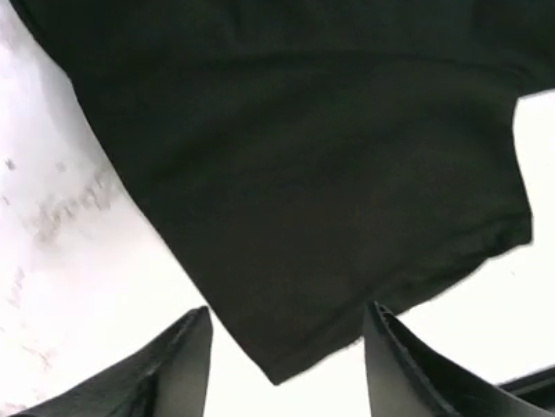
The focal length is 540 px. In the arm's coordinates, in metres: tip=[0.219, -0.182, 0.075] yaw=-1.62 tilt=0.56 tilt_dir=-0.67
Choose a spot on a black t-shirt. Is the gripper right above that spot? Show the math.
Black t-shirt: pixel (299, 86)
Going straight down, the gripper lands at: (225, 231)
Offset right in the picture ≈ 0.030 m
Offset up in the picture ≈ 0.052 m
Picture right, in the arm's axes = (cos(yaw), sin(yaw)) = (cos(-1.62), sin(-1.62)) = (-0.049, -0.999)
Picture up, in the arm's axes = (-sin(yaw), cos(yaw)) = (0.999, -0.049)
Move = offset right × picture right + offset up × picture up = 0.030 × (-0.049, -0.999) + 0.052 × (0.999, -0.049) = (0.050, -0.033) m
Target = tip + move = (0.219, -0.182) + (0.050, -0.033) = (0.269, -0.215) m
Length of the move = √(0.050² + (-0.033)²) = 0.060 m
Lined up (within 0.02 m)? 0.060 ≥ 0.02, so no
